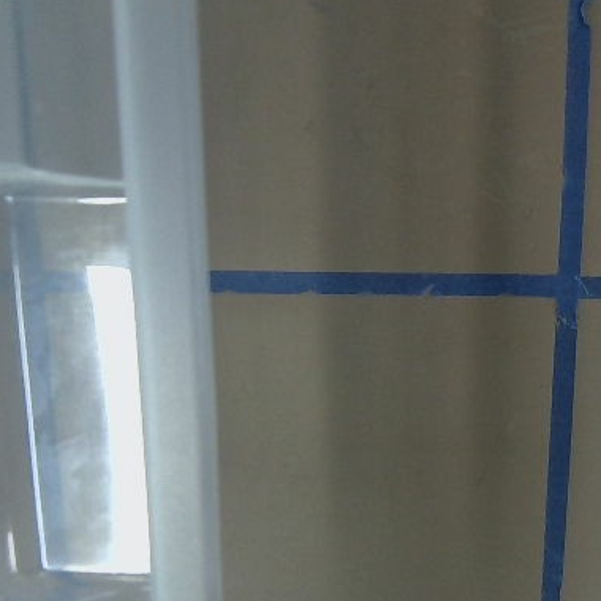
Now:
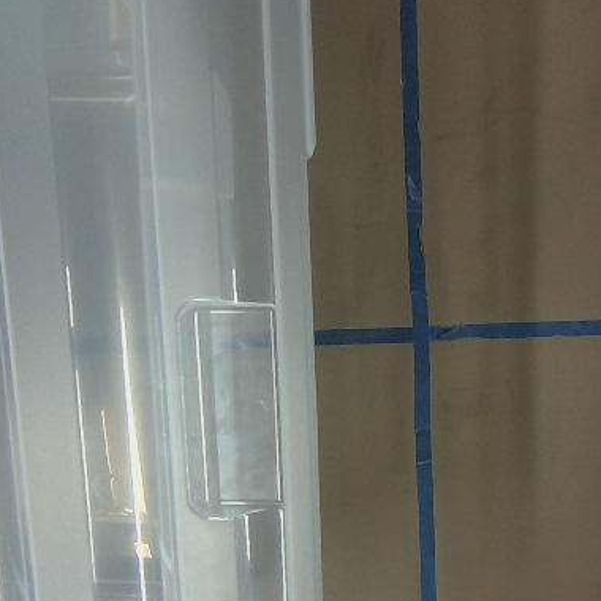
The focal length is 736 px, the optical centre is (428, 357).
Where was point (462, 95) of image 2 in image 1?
out of view
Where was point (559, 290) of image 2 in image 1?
[226, 225]
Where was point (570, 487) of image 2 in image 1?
[252, 503]
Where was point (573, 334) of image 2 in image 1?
[249, 290]
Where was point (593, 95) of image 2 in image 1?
out of view
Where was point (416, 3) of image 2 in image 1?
out of view
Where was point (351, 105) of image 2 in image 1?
out of view
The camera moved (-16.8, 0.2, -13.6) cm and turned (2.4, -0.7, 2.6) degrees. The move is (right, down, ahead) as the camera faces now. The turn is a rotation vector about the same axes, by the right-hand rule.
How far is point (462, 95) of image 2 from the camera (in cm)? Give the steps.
In image 1: out of view, so can't triangulate
Depth by eye ≈ 44.0 cm
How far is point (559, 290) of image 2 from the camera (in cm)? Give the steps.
In image 1: (226, 225)
Lens distortion: small
With the camera's turn undone = (226, 225) rotated by (-2.4, 0.7, -2.6) degrees = (232, 266)
Shift in x = 232 - 559 = -327 px
Pixels from centre = 232 - 428 = -196 px
Depth = (focal length * move right - pixels from centre * move ahead) / shift = (736 * (-16.8) - (-196) * (-13.6)) / (-327) = (-12364.8 - 2665.6) / (-327) = -15030.4 / (-327) = 46.0 cm
